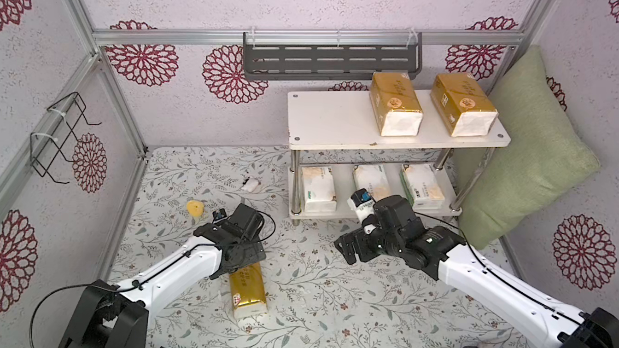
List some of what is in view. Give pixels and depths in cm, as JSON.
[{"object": "gold tissue pack", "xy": [465, 109], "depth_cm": 72.1}, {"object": "gold tissue pack", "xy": [397, 105], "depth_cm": 72.7}, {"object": "green pillow", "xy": [547, 153], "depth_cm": 74.1}]
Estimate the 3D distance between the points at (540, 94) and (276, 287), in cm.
81.4
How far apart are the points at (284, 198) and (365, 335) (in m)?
0.46
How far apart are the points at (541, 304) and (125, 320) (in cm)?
54.1
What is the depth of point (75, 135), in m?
0.84
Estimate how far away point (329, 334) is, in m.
0.84
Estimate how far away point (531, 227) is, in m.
0.96
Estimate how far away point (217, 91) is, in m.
1.11
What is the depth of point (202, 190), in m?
1.12
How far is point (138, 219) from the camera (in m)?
1.05
